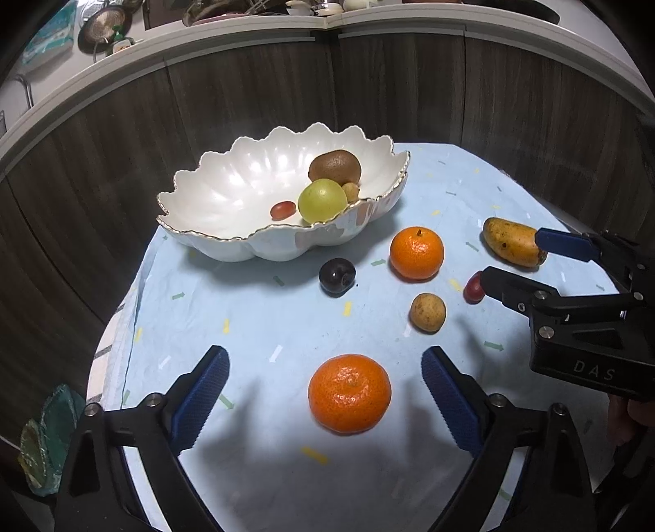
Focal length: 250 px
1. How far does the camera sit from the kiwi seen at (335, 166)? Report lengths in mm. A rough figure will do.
Approximately 268 mm.
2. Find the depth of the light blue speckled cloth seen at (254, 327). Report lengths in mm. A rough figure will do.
Approximately 186 mm.
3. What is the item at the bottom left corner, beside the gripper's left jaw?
A green, leaf-like dish or bowl.
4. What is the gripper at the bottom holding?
Nothing; its jaws are open.
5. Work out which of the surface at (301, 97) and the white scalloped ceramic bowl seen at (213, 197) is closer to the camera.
The white scalloped ceramic bowl seen at (213, 197).
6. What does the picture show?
Grippers reach over a cloth-covered table with a scalloped bowl and assorted fruit in a kitchen setting.
